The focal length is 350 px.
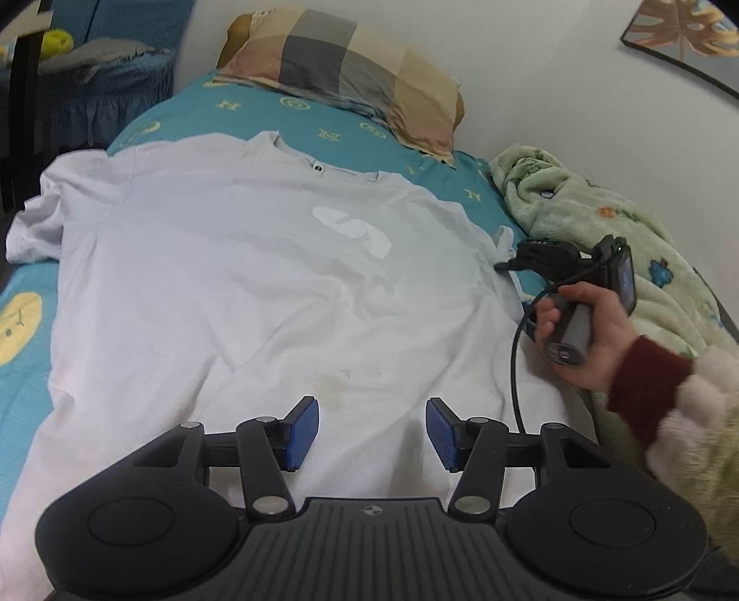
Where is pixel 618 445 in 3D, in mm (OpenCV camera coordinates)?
(273, 135, 294)

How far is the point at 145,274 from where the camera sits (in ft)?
0.666

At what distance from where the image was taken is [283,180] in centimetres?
33.9

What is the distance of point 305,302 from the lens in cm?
24.6

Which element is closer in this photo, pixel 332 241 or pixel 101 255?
pixel 101 255

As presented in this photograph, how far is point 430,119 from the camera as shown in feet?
2.814

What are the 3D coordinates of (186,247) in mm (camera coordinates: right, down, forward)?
(-142, -59, 232)

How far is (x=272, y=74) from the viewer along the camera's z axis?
64.7 cm

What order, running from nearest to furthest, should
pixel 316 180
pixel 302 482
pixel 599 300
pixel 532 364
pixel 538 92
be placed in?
1. pixel 302 482
2. pixel 599 300
3. pixel 532 364
4. pixel 316 180
5. pixel 538 92

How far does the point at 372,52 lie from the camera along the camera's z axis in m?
0.749

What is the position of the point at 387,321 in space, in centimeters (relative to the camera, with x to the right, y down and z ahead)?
(1.1, -0.2, 25.9)

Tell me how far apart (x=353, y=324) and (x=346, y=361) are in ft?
0.111

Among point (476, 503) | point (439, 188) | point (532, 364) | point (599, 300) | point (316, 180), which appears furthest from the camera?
point (439, 188)

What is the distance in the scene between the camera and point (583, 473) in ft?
0.202

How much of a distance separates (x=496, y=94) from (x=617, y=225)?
93.3 cm

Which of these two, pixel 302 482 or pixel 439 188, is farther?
pixel 439 188

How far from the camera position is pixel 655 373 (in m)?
0.217

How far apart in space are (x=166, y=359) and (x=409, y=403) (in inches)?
5.96

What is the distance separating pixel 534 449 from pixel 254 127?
22.48 inches

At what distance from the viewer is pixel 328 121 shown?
62.7cm

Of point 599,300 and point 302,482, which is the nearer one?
point 302,482

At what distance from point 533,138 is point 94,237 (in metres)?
1.348

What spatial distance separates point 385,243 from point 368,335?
0.401 ft
